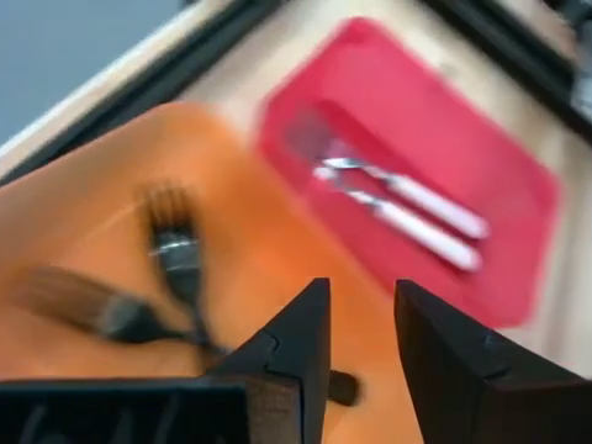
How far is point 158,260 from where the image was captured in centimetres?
21.2

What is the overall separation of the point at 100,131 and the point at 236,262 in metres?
0.102

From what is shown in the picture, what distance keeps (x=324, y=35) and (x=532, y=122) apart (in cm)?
23.0

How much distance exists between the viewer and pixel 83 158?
0.169 m

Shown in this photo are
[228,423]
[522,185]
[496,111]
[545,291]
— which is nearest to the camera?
[228,423]

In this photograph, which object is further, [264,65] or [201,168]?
[264,65]

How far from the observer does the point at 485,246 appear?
0.285m

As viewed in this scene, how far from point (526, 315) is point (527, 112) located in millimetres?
264

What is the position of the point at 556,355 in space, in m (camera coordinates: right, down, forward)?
(0.199, 0.102, 0.287)

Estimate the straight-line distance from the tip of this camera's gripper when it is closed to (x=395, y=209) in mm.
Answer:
180

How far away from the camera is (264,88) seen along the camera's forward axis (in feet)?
0.929

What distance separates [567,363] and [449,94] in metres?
0.223

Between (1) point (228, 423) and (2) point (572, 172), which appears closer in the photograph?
(1) point (228, 423)

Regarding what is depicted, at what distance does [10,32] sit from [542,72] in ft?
1.490

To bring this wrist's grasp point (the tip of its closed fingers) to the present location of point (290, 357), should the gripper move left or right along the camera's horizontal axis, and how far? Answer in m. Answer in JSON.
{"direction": "left", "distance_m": 0.020}

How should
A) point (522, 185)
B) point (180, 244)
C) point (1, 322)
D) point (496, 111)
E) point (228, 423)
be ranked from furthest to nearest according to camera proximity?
1. point (496, 111)
2. point (522, 185)
3. point (180, 244)
4. point (1, 322)
5. point (228, 423)

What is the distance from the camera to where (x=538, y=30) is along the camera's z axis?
0.445 meters

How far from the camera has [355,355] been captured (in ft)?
0.764

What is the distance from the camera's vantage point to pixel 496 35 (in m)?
0.397

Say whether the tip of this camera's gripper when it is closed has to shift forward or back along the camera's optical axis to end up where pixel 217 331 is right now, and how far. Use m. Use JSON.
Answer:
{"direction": "forward", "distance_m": 0.106}

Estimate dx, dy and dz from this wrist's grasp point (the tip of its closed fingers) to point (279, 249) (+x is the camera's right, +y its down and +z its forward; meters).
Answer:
(-0.028, -0.005, 0.116)

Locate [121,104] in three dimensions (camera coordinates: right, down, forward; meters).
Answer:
(-0.097, -0.066, 0.230)

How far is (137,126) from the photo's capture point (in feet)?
0.587

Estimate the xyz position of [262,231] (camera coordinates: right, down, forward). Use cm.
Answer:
(-1.8, 0.5, 22.2)

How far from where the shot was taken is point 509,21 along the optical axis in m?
0.412

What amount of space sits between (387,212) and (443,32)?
0.759 feet

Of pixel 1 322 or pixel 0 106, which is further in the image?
pixel 0 106
